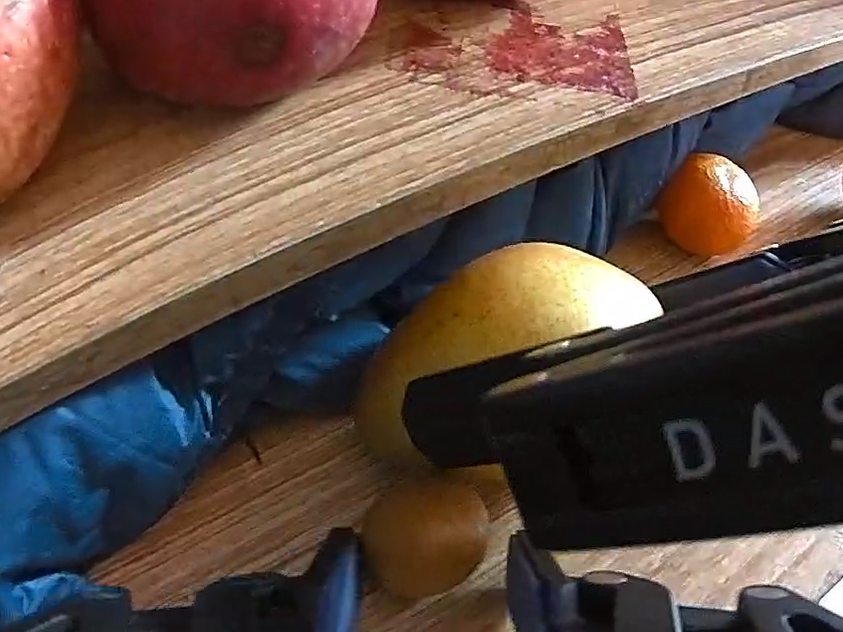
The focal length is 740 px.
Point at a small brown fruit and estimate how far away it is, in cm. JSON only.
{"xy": [424, 536], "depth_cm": 15.3}
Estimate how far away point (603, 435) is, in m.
0.092
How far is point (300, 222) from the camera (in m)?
0.140
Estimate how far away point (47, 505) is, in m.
0.133
